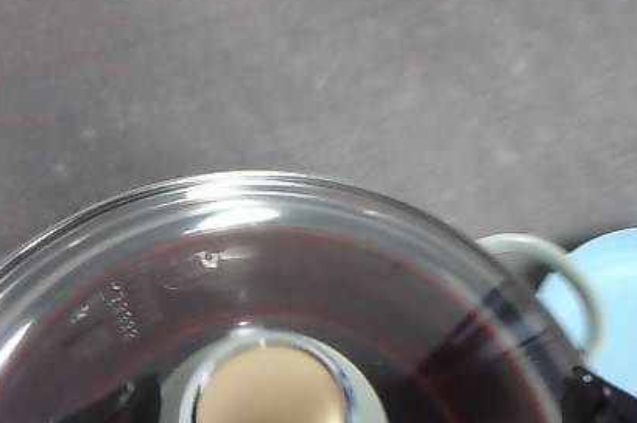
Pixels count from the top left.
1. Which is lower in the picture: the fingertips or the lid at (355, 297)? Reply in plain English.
The fingertips are lower in the picture.
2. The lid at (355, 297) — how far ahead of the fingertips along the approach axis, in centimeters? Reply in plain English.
Along the gripper's pointing direction, the lid at (355, 297) lies ahead of the fingertips by 15.3 cm.
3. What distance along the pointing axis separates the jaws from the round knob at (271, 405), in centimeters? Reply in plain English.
The remaining forward travel before the fingers are even with the round knob at (271, 405) is 4.8 cm.
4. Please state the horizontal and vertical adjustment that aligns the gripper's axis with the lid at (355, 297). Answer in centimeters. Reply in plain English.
To center the lid at (355, 297) on the tool axis, the gripper moves 0.4 cm left and 4.9 cm down.
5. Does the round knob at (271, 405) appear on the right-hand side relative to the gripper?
No.
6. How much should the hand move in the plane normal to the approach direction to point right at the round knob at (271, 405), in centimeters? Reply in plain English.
To center the round knob at (271, 405) on the tool axis, the gripper moves 2.5 cm left and 3.3 cm down.
